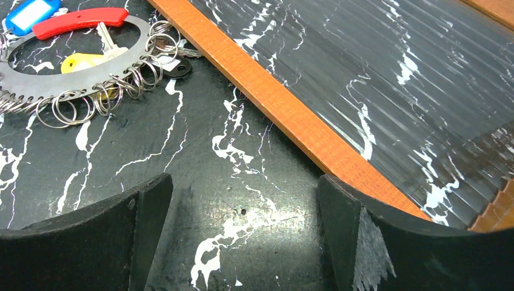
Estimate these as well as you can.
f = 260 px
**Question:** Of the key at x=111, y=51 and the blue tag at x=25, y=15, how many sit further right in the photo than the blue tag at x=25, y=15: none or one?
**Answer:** One.

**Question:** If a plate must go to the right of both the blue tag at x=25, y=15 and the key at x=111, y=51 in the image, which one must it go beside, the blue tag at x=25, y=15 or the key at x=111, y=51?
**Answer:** The key.

